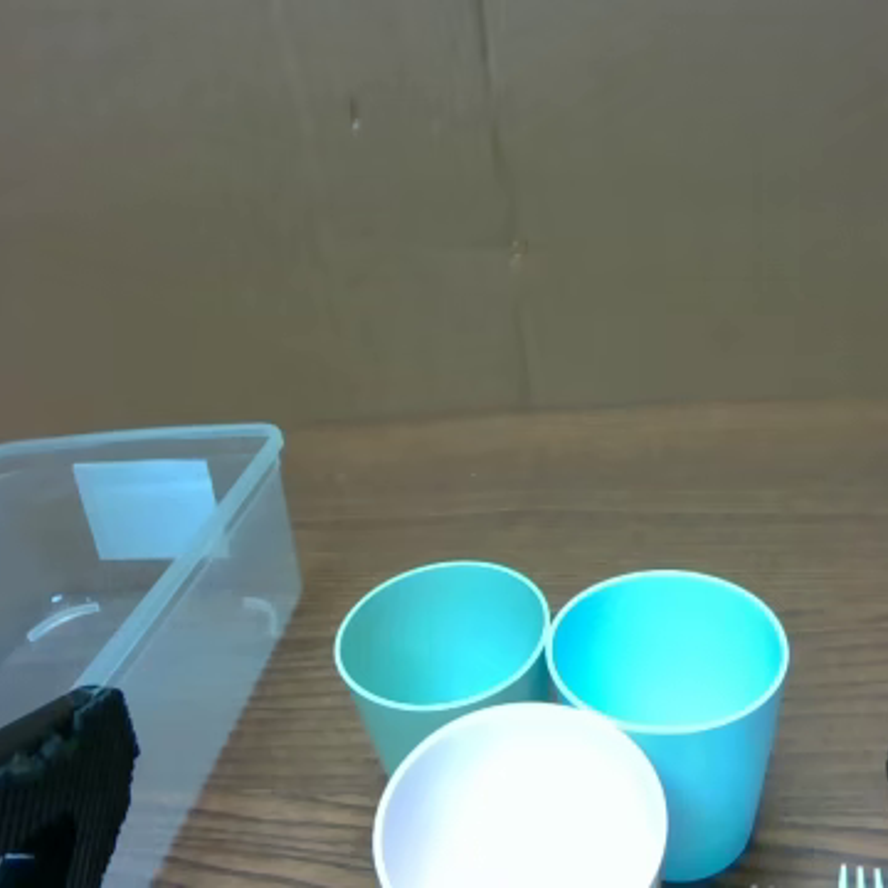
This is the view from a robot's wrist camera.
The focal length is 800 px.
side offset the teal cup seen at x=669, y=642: Right: 61 mm
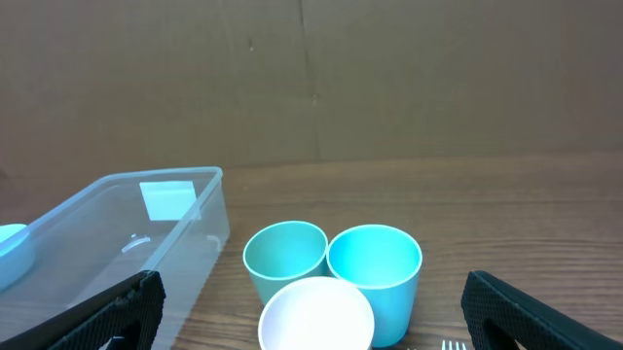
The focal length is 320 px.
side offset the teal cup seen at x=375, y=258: Right: 61 mm
